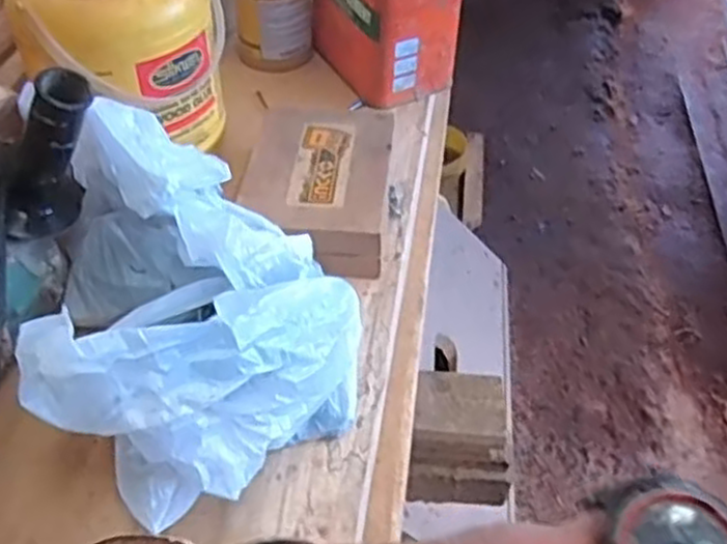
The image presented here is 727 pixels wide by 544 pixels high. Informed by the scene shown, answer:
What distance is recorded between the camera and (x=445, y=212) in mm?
1746

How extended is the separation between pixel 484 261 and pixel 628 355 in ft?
1.212

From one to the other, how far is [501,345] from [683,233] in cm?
69.2

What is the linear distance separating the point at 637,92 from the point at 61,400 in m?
2.300

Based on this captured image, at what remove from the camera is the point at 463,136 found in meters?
2.073

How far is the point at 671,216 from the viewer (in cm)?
208.6

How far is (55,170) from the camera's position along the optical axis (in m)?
0.510

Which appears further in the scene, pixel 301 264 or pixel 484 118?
pixel 484 118

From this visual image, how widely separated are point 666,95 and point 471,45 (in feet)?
2.066

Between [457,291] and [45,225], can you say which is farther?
[457,291]

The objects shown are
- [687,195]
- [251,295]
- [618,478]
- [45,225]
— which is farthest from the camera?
[687,195]

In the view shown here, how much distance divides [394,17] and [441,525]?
83.7cm

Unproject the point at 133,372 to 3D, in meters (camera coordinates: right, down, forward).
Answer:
(-0.124, 0.053, 0.428)

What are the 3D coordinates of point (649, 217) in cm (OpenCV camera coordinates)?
(76.1, -14.7, 206.9)

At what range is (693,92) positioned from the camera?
7.886 ft

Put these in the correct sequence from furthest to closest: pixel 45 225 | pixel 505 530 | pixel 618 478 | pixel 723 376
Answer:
pixel 723 376, pixel 618 478, pixel 45 225, pixel 505 530

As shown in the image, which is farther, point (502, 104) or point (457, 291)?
point (502, 104)

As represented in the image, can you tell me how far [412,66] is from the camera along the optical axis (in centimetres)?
77.6

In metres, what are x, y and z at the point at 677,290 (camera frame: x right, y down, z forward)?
(0.756, 0.043, 1.887)

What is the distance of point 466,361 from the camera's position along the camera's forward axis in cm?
156.8

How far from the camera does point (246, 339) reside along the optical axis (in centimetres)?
46.2

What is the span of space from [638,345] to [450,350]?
473 millimetres

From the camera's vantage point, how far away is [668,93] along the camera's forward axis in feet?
7.882
